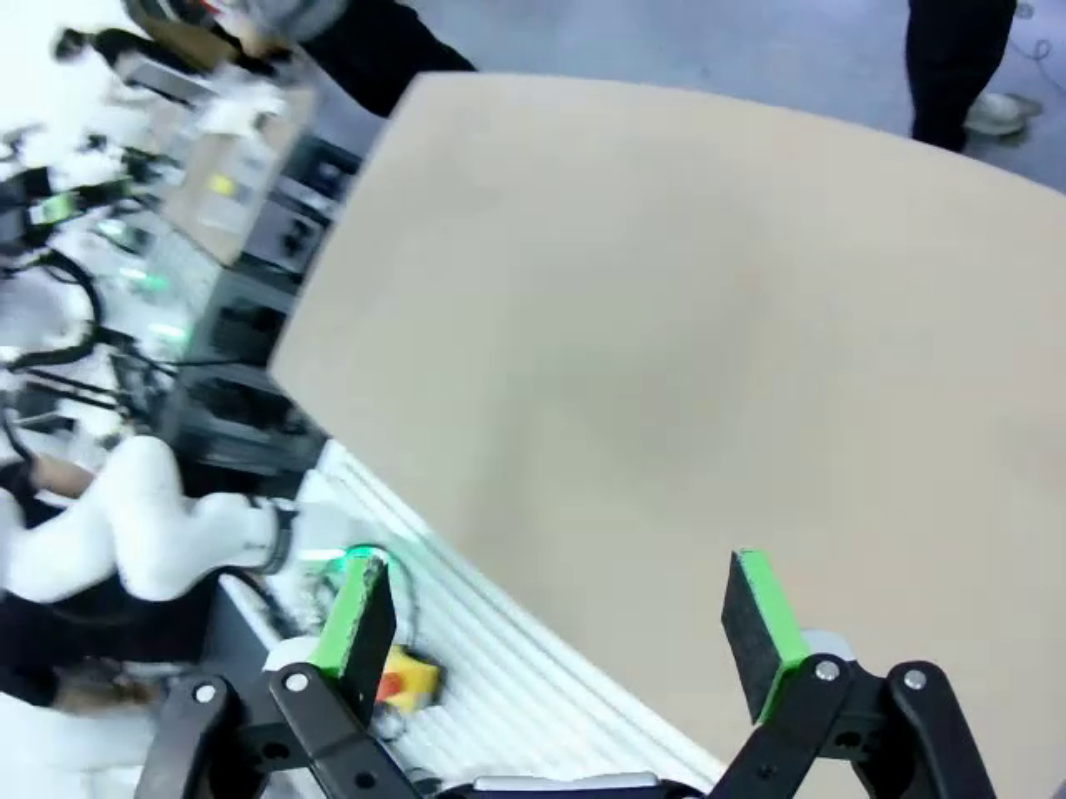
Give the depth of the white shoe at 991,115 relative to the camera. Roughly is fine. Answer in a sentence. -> The range from the camera to the white shoe at 991,115 is 101 centimetres.
